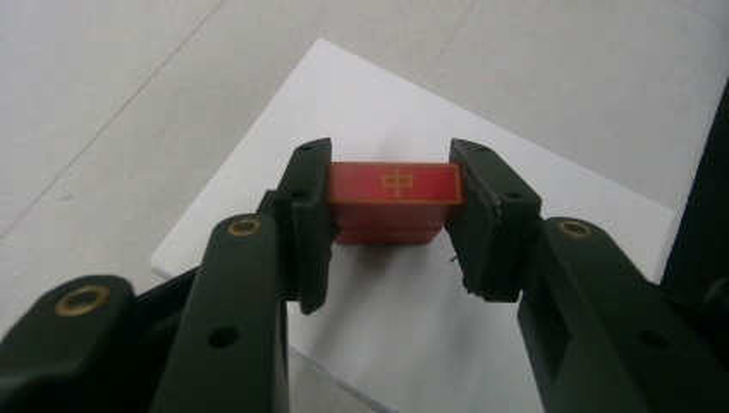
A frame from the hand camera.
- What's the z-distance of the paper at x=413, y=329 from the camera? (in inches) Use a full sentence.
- The z-distance from the camera to the paper at x=413, y=329 is 4.7 inches.
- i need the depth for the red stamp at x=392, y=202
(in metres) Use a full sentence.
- From the viewpoint of this photo, the red stamp at x=392, y=202 is 0.096 metres away.
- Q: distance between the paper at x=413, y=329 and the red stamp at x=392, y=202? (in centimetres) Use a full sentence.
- The vector from the paper at x=413, y=329 to the red stamp at x=392, y=202 has a length of 4.8 centimetres.
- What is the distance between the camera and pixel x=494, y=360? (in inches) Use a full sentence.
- The distance between the lens and pixel x=494, y=360 is 4.6 inches.
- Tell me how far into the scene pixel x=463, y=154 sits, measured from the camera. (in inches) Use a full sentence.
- The distance between the lens and pixel x=463, y=154 is 3.9 inches.
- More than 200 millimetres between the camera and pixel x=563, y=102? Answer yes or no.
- no
